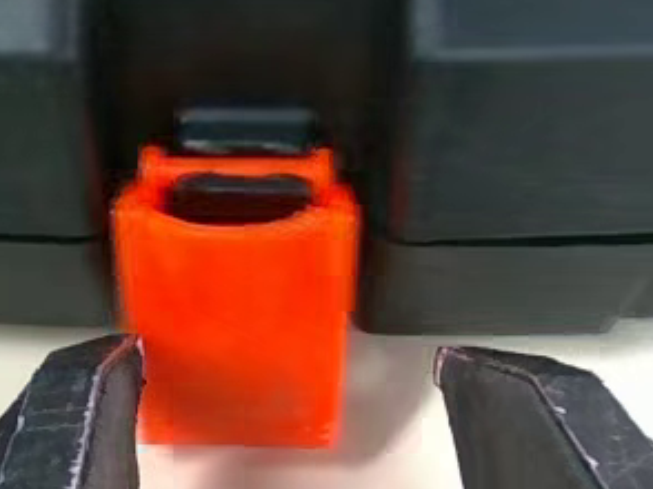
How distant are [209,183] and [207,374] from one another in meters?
0.023

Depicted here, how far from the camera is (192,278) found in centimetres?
9.4

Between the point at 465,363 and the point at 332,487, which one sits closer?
the point at 465,363

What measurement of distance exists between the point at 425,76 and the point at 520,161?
0.016 m

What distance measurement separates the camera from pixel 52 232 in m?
0.104

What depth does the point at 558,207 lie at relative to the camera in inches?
4.06

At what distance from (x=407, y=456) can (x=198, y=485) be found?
30 mm

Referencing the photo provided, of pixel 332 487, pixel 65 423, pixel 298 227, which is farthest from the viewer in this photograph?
pixel 332 487

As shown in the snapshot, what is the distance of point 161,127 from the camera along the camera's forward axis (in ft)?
0.339

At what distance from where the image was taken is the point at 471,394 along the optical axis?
0.097 metres

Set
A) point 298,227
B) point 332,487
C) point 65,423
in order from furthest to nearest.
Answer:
1. point 332,487
2. point 298,227
3. point 65,423

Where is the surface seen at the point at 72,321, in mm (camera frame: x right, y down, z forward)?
(-36, 11, 122)

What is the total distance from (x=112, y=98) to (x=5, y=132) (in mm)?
13

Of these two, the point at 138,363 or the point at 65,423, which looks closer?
the point at 65,423

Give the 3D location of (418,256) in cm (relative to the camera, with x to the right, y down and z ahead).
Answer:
(1.1, 0.2, 11.0)

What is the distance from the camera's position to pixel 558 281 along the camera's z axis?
116 millimetres

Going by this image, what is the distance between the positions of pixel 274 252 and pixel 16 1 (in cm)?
3.5

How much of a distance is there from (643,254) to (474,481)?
36mm

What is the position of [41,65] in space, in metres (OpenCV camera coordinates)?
(-0.028, -0.017, 0.085)

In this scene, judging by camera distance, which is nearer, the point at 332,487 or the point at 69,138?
the point at 69,138

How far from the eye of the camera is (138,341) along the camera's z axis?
0.098m

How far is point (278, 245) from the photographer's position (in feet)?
0.303

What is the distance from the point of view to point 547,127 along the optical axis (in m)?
0.094
